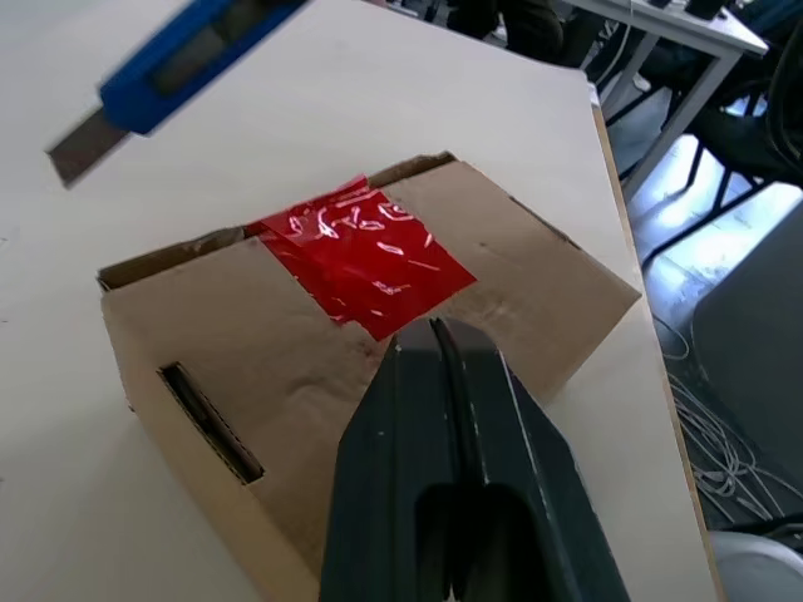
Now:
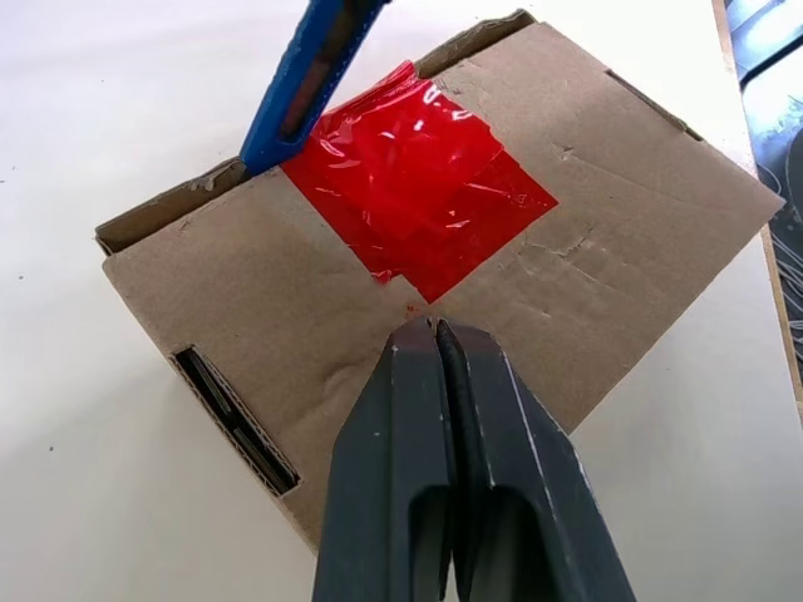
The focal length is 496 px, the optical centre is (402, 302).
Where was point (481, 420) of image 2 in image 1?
on the gripper
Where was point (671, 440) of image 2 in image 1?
[613, 531]
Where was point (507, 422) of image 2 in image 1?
on the gripper
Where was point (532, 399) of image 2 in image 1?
on the gripper
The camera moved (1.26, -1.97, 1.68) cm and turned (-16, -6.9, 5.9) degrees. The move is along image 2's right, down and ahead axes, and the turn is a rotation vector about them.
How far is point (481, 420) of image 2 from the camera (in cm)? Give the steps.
Same point in image 1: it moves with the camera, so can't triangulate
Estimated depth ≈ 6.4 cm
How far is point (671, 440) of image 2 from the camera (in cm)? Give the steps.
Same point in image 1: (613, 531)
Lens distortion: small
Without the rotation = (613, 531) rotated by (16, 6.9, -5.9) degrees = (683, 363)
Disparity in y = 363 - 440 = -77 px
Pixels from centre = 363 - 302 = 61 px
Depth = (focal length * move down - pixels from centre * move ahead) / disparity = (496 * (-1.97) - 61 * 1.68) / (-77) = (-977.12 - 102.48) / (-77) = -1079.6 / (-77) = 14.0 cm
